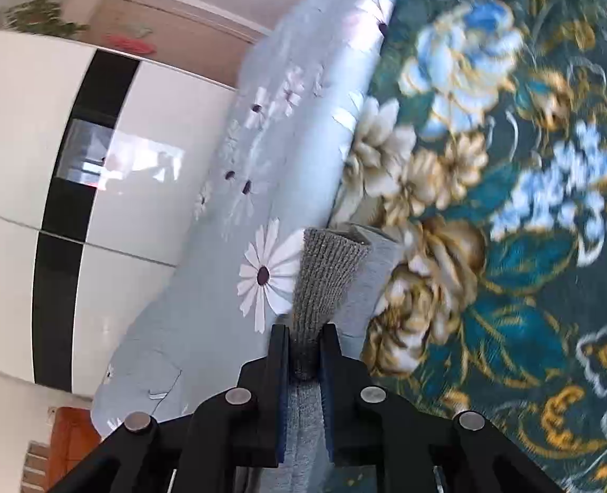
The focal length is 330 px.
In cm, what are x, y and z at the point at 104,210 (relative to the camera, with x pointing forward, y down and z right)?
(146.6, -19.2, -104.0)

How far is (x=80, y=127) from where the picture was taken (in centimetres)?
130.3

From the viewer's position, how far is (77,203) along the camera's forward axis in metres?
1.40

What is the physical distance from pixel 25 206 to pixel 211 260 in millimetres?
1323

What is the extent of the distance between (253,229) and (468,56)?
0.48 m

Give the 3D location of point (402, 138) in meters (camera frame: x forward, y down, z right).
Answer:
(0.393, -0.140, 0.129)

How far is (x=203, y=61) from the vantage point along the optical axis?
264.8cm

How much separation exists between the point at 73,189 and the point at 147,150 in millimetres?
457

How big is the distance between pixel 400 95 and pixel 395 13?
20.6cm

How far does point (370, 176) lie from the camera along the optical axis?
440 millimetres

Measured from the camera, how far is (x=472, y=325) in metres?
0.25

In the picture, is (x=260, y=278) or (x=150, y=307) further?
(x=150, y=307)

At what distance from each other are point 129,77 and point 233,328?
4.789 ft

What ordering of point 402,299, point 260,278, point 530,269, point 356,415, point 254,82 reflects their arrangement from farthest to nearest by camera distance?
point 254,82 > point 260,278 > point 402,299 > point 530,269 > point 356,415

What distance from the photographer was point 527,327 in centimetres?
20.7

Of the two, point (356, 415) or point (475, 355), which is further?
point (475, 355)

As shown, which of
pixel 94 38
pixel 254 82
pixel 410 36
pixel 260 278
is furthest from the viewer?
pixel 94 38

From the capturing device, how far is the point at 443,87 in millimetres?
338

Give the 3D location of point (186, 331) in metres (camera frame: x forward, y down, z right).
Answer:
(0.995, 0.278, -0.382)

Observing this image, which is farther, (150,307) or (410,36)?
(150,307)

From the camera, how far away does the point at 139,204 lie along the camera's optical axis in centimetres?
153.2

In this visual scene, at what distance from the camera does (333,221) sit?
1.610 ft

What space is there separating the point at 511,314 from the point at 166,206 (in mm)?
1653
